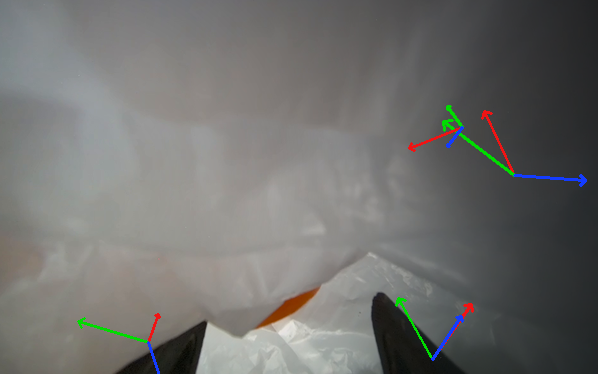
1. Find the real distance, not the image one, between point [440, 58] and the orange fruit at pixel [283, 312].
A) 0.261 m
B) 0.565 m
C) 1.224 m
A) 0.261 m
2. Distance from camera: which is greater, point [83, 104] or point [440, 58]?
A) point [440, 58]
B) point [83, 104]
A) point [440, 58]
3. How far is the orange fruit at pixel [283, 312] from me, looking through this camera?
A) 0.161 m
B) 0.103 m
A) 0.161 m
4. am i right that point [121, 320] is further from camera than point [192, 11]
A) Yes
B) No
B) No
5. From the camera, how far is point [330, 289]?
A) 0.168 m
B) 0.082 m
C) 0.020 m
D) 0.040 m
A) 0.168 m
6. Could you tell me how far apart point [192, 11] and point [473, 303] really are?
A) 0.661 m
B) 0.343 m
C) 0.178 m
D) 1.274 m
B) 0.343 m
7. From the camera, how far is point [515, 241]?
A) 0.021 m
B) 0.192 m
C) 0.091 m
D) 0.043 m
B) 0.192 m
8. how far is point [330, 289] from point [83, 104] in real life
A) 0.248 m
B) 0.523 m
A) 0.248 m
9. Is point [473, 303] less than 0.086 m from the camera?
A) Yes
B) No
B) No
